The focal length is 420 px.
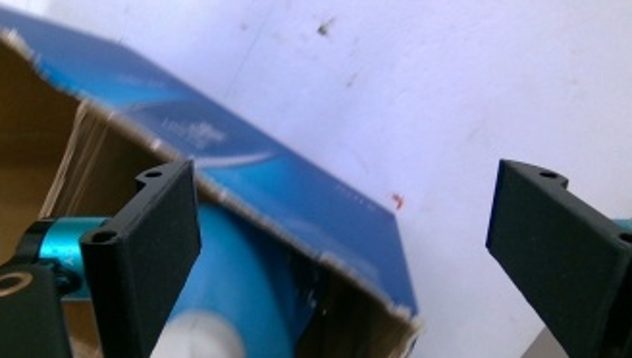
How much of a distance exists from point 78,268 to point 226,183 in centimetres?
9.1

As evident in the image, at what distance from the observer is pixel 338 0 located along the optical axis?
29.6 cm

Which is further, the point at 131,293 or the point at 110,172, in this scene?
the point at 110,172

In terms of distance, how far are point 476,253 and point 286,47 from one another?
0.208 meters

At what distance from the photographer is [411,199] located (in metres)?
0.312

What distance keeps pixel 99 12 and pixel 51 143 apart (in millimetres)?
107

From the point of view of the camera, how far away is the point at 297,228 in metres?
0.164

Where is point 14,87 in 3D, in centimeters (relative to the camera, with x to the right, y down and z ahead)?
(-18.5, -5.6, 25.2)

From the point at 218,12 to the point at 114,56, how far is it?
0.089 m

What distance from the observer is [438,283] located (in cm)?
32.1

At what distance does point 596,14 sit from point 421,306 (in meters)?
0.239

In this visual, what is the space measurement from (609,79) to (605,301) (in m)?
0.278

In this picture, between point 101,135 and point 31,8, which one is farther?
point 31,8

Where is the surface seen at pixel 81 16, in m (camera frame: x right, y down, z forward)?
(-0.181, -0.126, 0.318)

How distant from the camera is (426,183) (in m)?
0.310

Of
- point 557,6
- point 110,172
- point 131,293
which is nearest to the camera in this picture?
point 131,293

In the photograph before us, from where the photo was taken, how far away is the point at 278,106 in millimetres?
312

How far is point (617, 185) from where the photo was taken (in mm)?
296

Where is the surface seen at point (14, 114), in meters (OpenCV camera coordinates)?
(-0.194, -0.042, 0.264)

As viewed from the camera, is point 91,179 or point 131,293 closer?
point 131,293

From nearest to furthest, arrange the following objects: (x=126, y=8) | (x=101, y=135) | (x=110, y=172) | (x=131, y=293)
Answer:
1. (x=131, y=293)
2. (x=101, y=135)
3. (x=110, y=172)
4. (x=126, y=8)

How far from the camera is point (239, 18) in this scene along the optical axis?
0.305 metres

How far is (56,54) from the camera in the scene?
0.587ft
